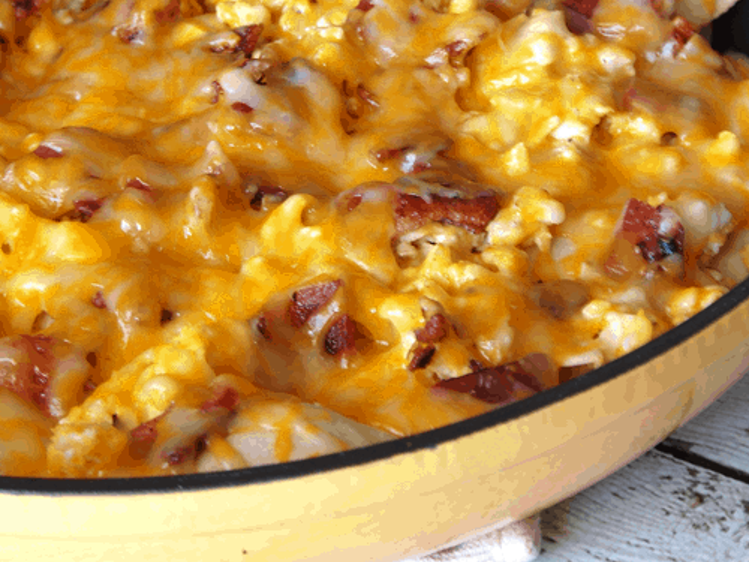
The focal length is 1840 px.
the bacon bit seen at x=445, y=210 depth: 0.371 m.
the bacon bit seen at x=445, y=210 distance from the surface at x=5, y=272: 0.088 m.
camera depth of the surface at x=187, y=387: 0.339 m.
range to the surface at x=5, y=272: 0.364 m.
distance camera to the surface at x=152, y=357: 0.343 m.
the surface at x=126, y=441 camera depth: 0.334 m.
spatial distance the surface at x=152, y=357 to the surface at x=126, y=441: 0.017 m.
